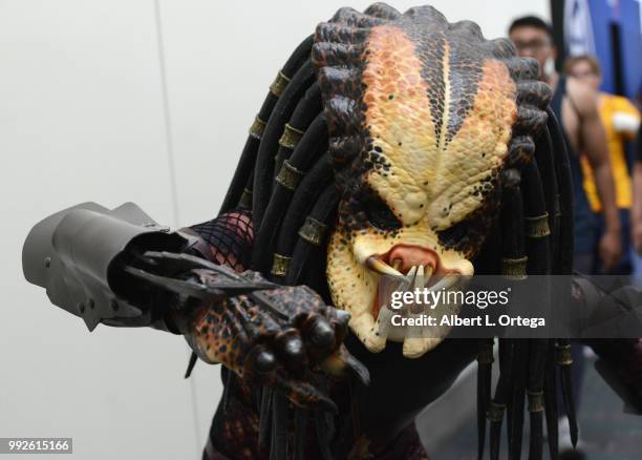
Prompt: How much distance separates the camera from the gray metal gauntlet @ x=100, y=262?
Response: 4.9 ft

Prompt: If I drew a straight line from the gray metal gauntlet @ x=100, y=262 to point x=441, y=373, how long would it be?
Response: 1.7 ft

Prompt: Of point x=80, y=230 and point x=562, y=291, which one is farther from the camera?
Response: Point x=562, y=291

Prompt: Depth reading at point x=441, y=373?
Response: 5.8 ft

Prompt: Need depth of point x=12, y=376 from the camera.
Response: 6.6 ft

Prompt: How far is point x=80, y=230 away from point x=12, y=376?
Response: 1.7 ft

